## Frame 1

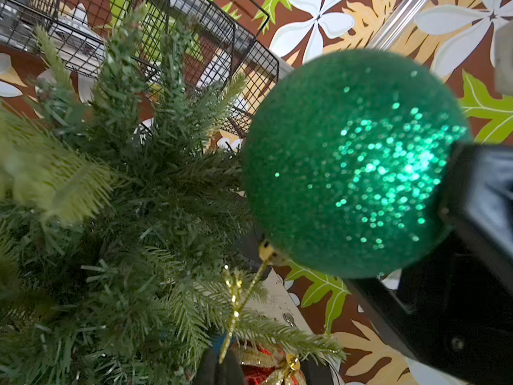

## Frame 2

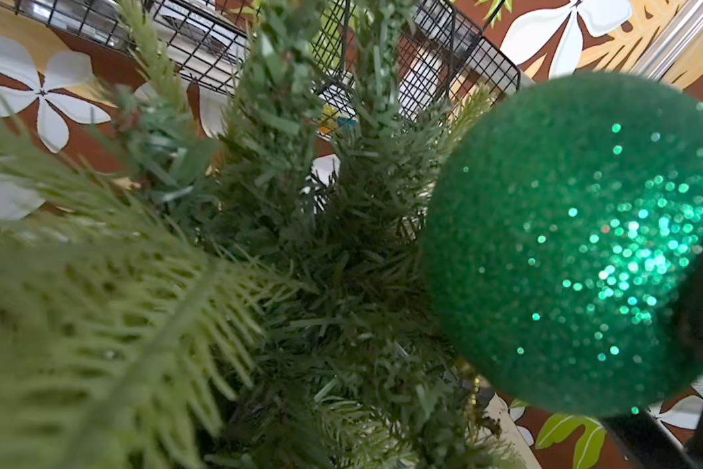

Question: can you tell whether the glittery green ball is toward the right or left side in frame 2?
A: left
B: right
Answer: B

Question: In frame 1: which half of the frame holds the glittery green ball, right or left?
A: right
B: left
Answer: A

